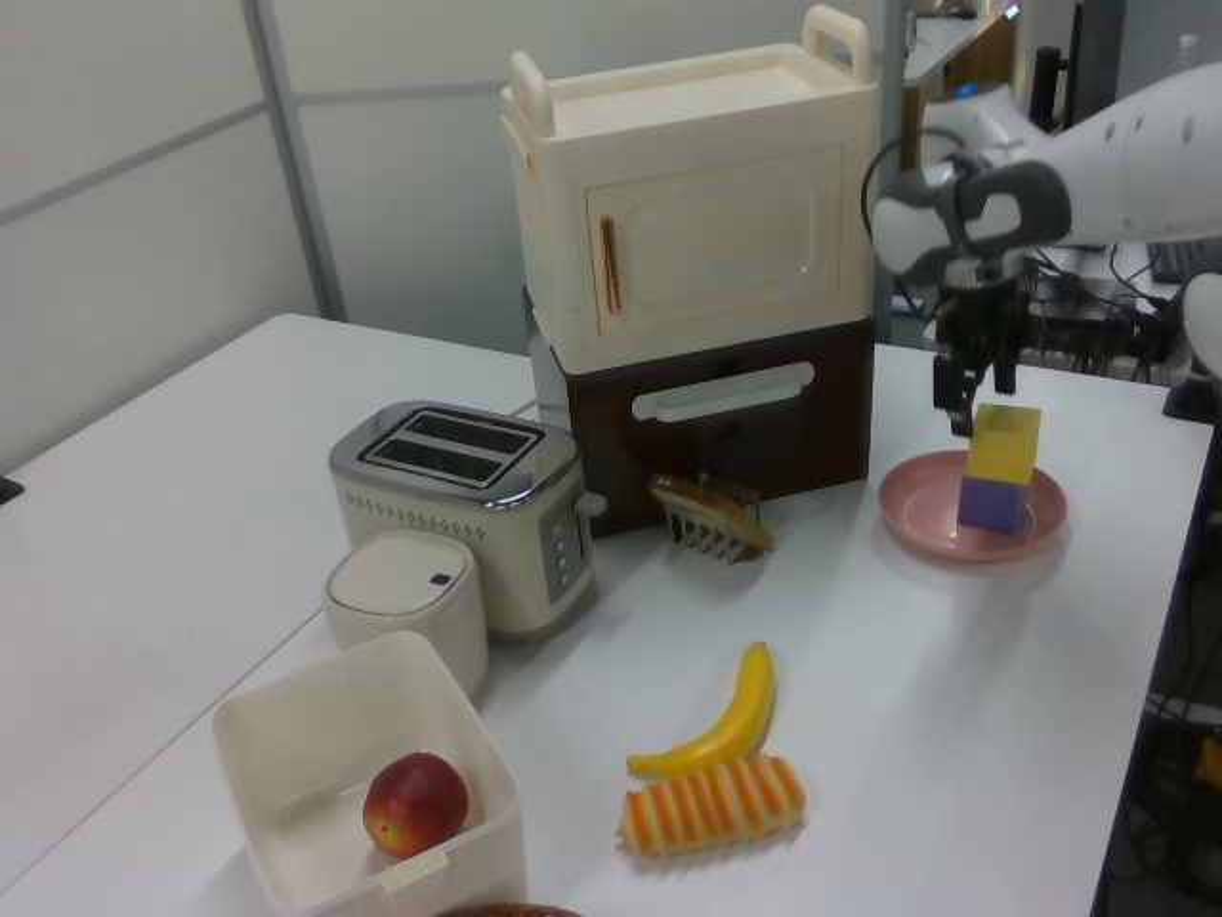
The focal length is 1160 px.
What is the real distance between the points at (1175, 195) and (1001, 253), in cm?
28.0
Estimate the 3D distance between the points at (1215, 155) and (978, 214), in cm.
21.4
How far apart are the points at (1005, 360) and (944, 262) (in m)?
0.307
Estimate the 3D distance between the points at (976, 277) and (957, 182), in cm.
22.7
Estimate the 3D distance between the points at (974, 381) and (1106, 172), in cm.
41.2
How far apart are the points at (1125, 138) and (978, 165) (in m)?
0.232
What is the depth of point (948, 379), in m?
1.156
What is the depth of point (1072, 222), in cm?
81.2
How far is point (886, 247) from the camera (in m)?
1.004
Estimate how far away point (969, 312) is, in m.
1.136
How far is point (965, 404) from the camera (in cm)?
117.4
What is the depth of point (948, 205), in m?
0.913
